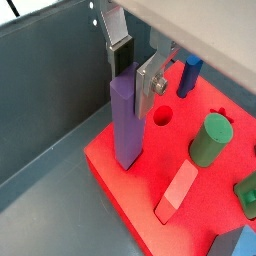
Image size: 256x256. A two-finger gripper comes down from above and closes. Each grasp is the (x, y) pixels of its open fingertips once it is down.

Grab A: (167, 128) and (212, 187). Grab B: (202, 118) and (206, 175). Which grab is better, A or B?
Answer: B

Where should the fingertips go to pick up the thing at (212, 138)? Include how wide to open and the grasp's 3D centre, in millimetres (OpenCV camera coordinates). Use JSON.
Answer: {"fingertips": [[189, 128], [226, 163]], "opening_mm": 54, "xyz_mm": [108, 17, 205]}

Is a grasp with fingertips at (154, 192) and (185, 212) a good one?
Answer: Yes

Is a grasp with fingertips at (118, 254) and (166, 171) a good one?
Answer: No

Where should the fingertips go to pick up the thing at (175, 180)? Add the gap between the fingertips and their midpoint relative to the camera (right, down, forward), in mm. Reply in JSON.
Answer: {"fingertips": [[159, 180], [187, 211]], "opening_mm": 38, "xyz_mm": [54, 57, 175]}

